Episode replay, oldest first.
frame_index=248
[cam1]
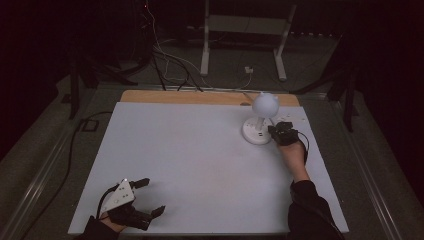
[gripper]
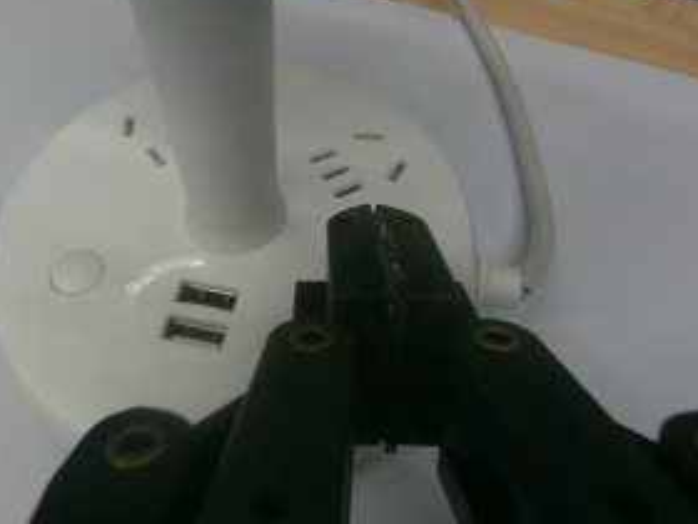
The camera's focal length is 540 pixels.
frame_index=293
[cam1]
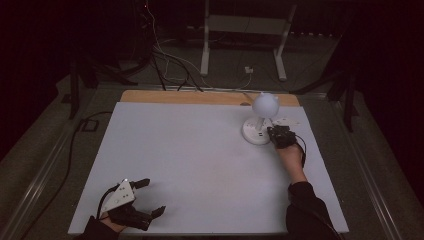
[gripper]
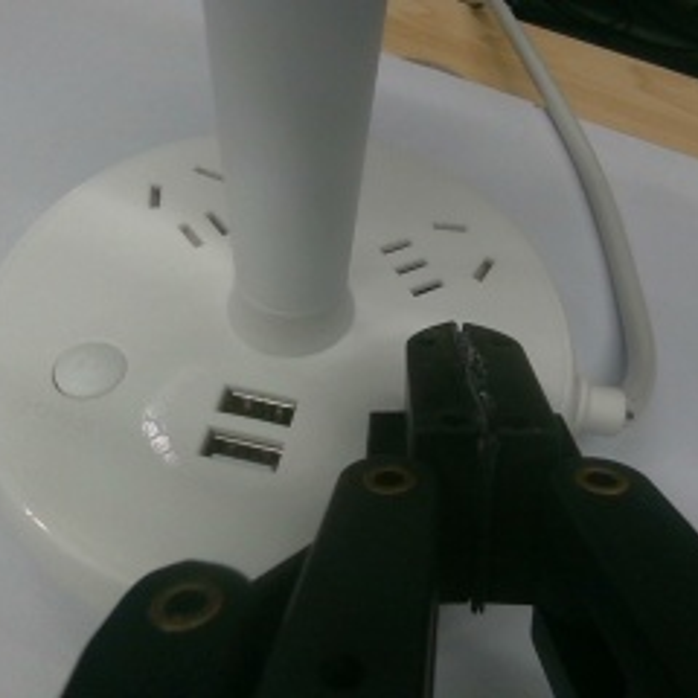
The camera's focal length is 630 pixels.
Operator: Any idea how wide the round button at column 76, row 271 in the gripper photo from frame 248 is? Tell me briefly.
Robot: Something like 0.5 inches.
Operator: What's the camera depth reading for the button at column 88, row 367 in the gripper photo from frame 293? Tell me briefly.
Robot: The depth is 4.4 inches.
